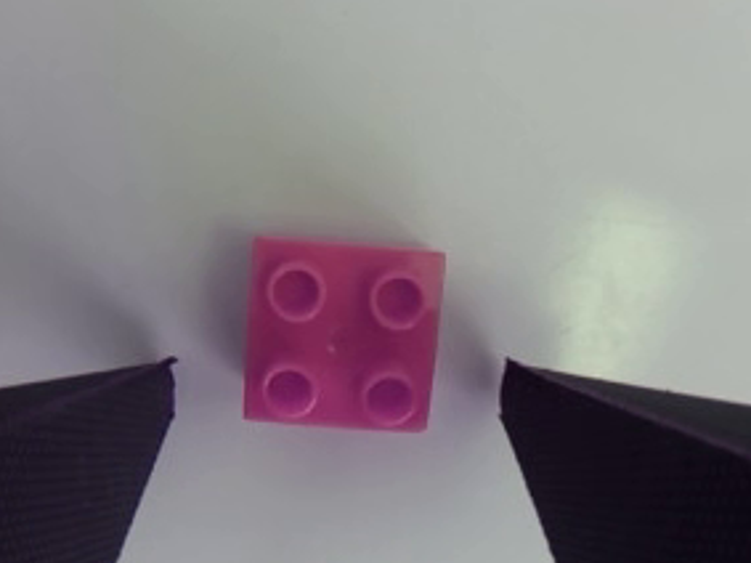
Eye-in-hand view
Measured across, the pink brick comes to 0.03 m.
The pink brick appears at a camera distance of 0.10 m.
